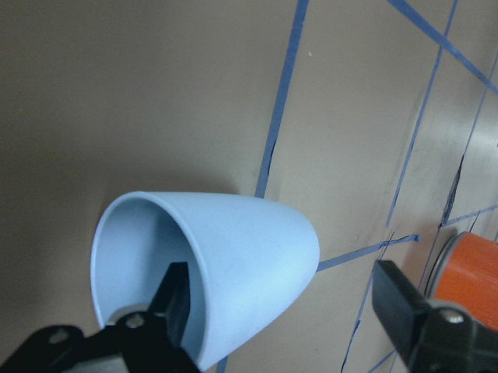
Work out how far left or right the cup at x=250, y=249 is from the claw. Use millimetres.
left by 14 mm
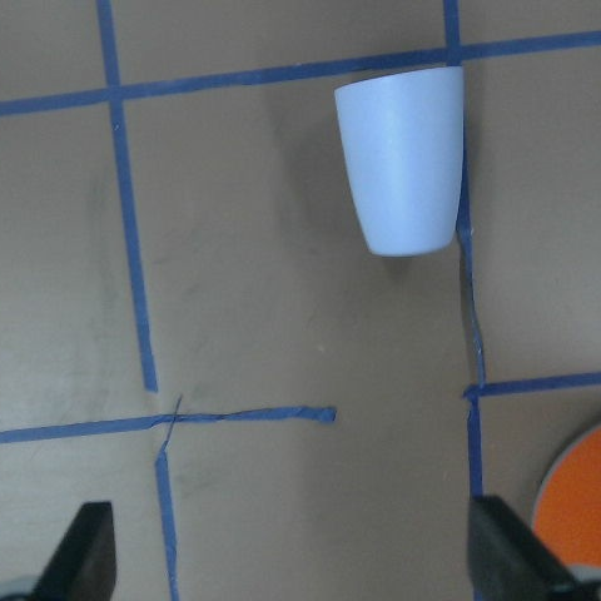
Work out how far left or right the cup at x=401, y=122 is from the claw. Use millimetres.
right by 78 mm
